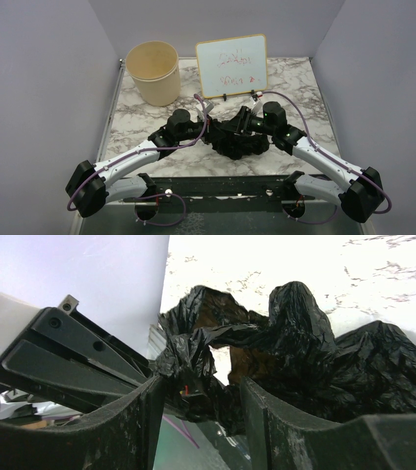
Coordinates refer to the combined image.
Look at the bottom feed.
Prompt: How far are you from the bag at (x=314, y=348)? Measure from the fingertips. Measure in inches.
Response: ~3.7 inches

